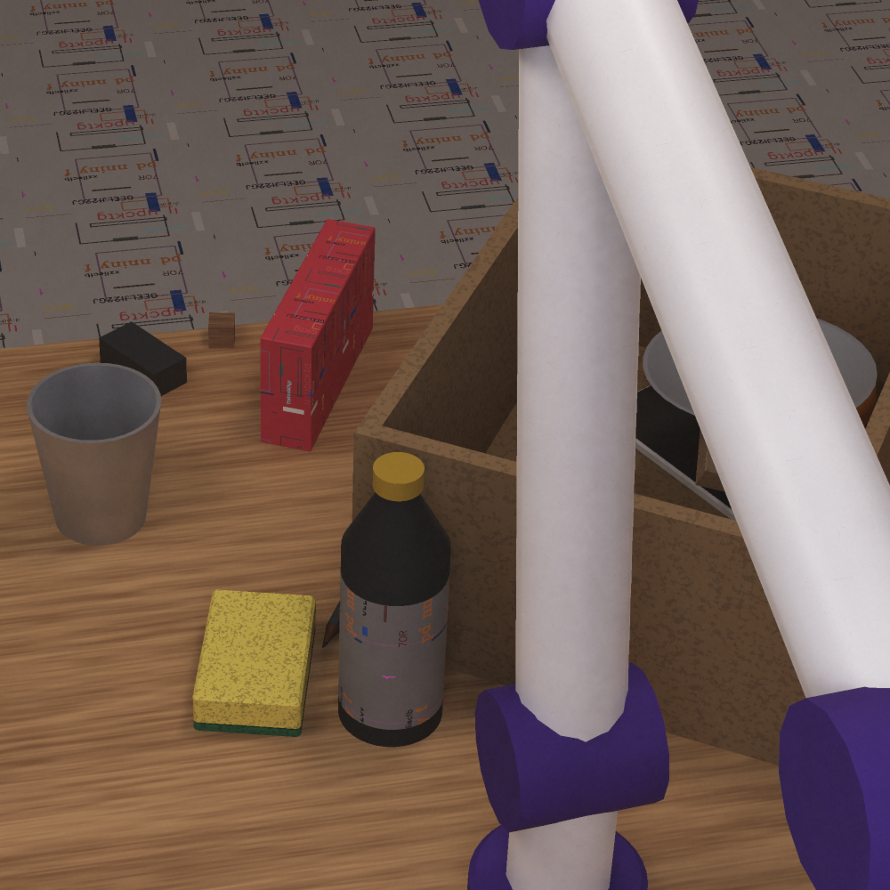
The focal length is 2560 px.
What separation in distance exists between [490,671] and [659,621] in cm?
13.3

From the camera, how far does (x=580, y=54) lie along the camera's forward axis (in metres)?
1.122

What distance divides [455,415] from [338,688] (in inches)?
8.79

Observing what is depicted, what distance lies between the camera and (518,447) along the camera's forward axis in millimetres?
1305

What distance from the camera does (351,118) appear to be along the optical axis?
3513 mm

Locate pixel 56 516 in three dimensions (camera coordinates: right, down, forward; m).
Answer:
(-0.262, 0.048, 1.727)

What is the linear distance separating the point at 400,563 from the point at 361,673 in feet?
0.299

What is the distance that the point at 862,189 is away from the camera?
3.420 m

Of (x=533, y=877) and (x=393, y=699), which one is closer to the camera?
(x=533, y=877)

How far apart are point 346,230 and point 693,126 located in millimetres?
815

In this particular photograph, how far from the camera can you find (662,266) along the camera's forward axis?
1.056 m

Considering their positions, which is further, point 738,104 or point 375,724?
point 738,104

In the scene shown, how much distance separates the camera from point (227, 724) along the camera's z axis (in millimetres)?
1587

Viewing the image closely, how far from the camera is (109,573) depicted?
170.4 centimetres

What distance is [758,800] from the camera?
156.1 centimetres

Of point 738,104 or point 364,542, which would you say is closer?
point 364,542

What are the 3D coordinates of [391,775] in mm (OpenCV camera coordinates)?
(-33, 202, 1566)

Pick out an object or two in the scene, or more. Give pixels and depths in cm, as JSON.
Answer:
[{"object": "block", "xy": [144, 356], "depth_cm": 186.0}, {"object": "sponge", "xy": [254, 663], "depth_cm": 159.8}]
